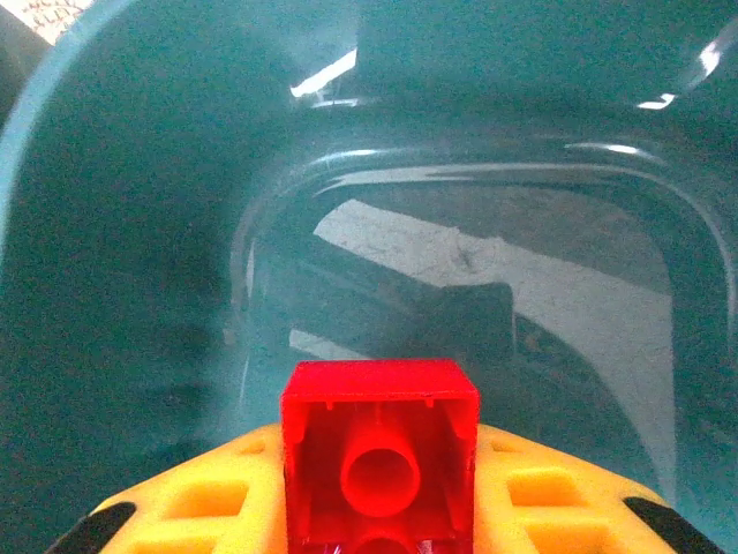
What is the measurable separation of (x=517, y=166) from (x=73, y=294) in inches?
4.10

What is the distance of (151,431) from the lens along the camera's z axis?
0.103 metres

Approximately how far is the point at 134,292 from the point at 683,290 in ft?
0.419

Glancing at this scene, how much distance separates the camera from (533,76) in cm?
9.4

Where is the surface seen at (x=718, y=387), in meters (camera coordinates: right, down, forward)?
(0.082, 0.026, 0.105)

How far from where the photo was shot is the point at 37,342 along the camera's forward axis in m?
0.078

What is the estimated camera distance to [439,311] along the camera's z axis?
0.393 feet

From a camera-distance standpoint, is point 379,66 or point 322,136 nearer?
point 379,66

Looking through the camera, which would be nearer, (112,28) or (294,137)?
(112,28)

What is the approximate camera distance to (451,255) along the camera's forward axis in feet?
0.395

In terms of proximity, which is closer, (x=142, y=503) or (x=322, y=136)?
(x=142, y=503)

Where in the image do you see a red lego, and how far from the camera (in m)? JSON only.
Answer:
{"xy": [381, 456], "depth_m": 0.078}

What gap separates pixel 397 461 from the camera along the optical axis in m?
0.078

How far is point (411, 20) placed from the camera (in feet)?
0.274

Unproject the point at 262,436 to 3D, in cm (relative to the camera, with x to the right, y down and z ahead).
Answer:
(-2.1, 3.0, 8.4)

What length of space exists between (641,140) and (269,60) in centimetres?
8.6

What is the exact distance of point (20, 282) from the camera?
0.245ft
